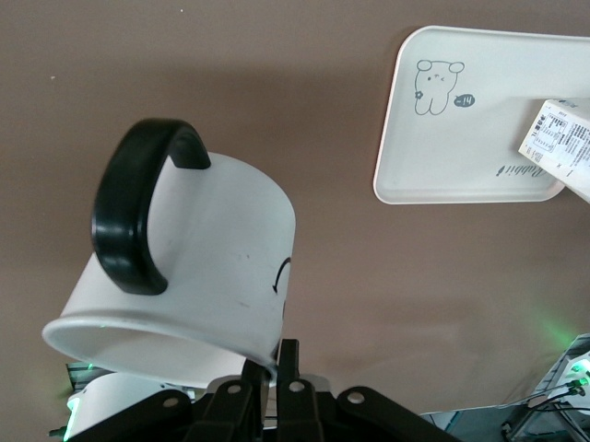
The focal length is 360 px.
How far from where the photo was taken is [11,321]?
1.658 ft

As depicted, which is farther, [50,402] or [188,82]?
[50,402]

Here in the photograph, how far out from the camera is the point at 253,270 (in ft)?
0.443

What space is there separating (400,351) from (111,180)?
27.90 inches

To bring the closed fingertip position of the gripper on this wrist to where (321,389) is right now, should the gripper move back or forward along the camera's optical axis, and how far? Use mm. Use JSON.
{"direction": "back", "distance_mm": 33}

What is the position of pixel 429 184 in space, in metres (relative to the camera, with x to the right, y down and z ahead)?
(0.182, -0.056, 0.494)

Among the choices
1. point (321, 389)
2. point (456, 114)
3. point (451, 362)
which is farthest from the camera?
point (451, 362)

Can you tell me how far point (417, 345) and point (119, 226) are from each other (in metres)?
0.713

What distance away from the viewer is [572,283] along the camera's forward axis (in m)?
0.675

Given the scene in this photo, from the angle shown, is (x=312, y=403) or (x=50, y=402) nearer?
(x=312, y=403)

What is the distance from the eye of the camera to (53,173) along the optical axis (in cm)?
40.2

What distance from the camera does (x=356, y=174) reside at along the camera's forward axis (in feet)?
1.536

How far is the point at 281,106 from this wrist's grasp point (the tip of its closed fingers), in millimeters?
310

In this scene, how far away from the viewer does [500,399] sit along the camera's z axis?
89.0 cm

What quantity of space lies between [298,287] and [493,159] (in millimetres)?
336

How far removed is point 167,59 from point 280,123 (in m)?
0.135

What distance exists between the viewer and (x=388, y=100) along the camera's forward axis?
421 millimetres

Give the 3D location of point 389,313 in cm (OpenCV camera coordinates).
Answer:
(16.2, 15.8, 63.3)

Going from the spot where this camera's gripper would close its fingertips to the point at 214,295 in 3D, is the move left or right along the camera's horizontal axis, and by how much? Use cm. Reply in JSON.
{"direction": "left", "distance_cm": 1.8}

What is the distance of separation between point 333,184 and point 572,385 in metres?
0.849

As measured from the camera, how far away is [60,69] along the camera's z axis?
0.348 meters

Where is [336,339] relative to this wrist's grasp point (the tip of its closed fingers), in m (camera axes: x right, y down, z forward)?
(0.081, 0.146, 0.485)

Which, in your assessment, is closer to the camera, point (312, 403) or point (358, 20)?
point (312, 403)

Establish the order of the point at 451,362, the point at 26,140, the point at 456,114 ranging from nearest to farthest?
the point at 26,140 < the point at 456,114 < the point at 451,362

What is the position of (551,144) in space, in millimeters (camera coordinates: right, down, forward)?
(297, -95, 414)

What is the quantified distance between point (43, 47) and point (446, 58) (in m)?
0.416

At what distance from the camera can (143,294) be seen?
111 millimetres
